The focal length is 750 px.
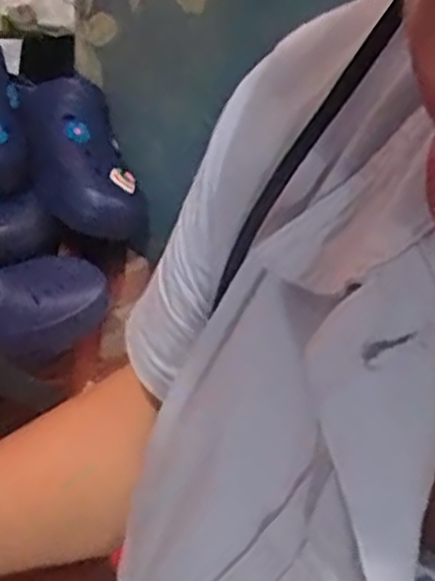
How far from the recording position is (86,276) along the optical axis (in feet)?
2.271

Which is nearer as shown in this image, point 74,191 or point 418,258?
point 418,258

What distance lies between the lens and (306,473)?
0.749 feet

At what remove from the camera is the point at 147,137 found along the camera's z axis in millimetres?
799

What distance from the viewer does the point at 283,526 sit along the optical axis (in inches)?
9.08

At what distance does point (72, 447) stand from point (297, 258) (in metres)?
0.229

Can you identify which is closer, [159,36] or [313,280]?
[313,280]

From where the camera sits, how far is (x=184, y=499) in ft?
0.866

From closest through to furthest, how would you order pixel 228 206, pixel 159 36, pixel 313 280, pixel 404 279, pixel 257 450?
pixel 404 279, pixel 313 280, pixel 257 450, pixel 228 206, pixel 159 36

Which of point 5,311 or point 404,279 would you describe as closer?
point 404,279

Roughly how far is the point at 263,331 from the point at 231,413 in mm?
31

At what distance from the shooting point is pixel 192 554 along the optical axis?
0.255 meters

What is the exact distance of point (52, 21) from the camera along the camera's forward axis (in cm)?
117.3

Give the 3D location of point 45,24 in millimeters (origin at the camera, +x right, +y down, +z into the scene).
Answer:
(-273, -421, 1166)

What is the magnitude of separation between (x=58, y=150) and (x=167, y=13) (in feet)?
0.583

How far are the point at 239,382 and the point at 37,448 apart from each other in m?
0.195

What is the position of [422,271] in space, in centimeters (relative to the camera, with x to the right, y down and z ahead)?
(4.6, -0.4, 17.4)

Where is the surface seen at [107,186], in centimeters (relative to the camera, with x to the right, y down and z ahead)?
(-11.9, -11.2, 80.5)

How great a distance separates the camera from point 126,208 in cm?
82.4

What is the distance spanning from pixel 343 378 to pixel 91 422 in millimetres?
278

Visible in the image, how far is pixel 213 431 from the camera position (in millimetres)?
259

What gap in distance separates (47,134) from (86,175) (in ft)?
0.194

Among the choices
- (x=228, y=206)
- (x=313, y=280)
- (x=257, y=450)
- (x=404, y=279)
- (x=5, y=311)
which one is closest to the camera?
(x=404, y=279)
